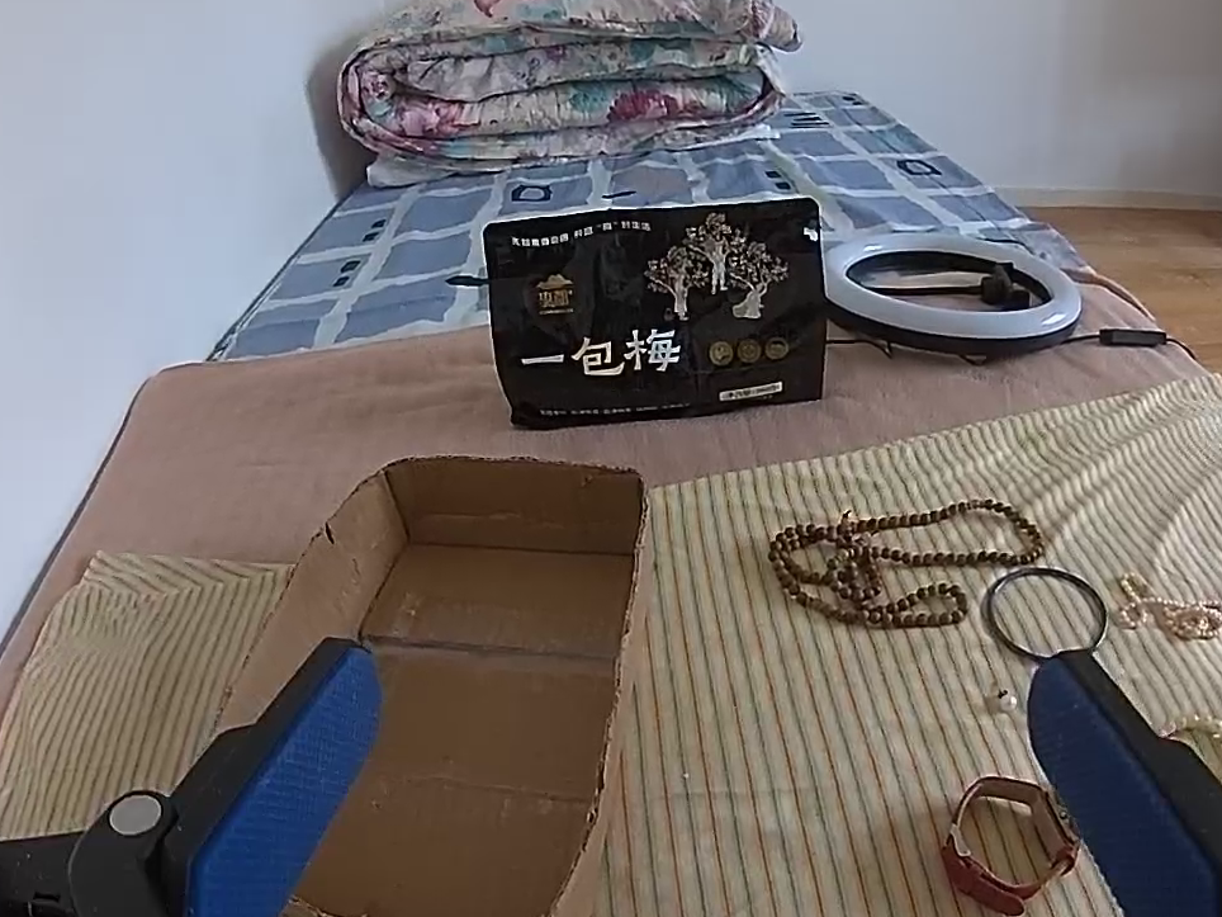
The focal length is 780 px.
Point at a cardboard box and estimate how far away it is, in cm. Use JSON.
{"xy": [491, 581], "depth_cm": 42.9}
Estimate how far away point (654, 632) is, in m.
0.402
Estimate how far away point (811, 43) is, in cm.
160.6
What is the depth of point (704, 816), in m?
0.312
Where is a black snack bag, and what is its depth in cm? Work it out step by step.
Pixel: (617, 312)
Edges: (492, 325), (823, 296)
Span in the image = √((823 − 492)² + (325 − 296)²) = 332 px
Actual span ≈ 23.3 cm
Distance from the camera = focal length × actual span / span in the image = 780 × 23.3 / 332 = 54.7 cm
